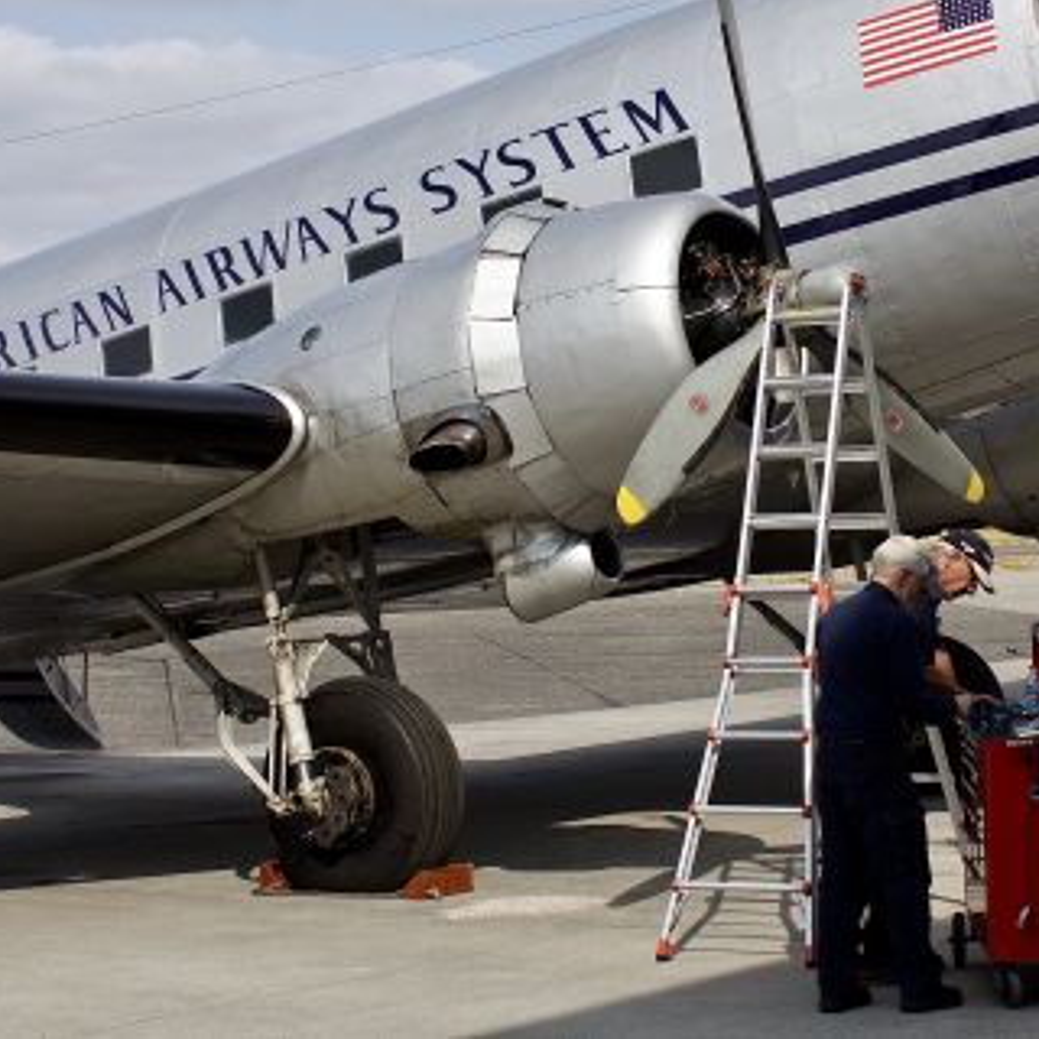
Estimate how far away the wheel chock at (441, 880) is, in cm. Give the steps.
Opposite edges: (400, 890), (474, 875)
Actual size ≈ 35.2 cm
Size in pixels = √((474 − 400)² + (890 − 875)²) = 76 px
Focal length ≈ 2390 px
Distance from the camera = focal length × actual size ÷ size in pixels = 2390 × 35.2 ÷ 76 = 1106.9 cm
